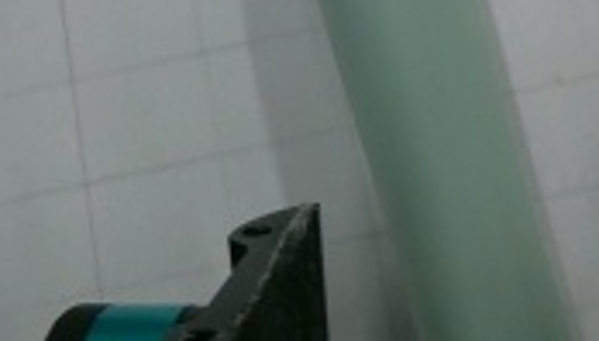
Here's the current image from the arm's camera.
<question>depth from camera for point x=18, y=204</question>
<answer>Roughly 14.4 centimeters.</answer>
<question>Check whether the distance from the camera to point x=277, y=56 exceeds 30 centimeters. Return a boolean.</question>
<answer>False</answer>
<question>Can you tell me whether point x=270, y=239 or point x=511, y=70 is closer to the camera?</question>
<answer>Point x=270, y=239.</answer>
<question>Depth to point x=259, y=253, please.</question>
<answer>Roughly 8.6 centimeters.</answer>
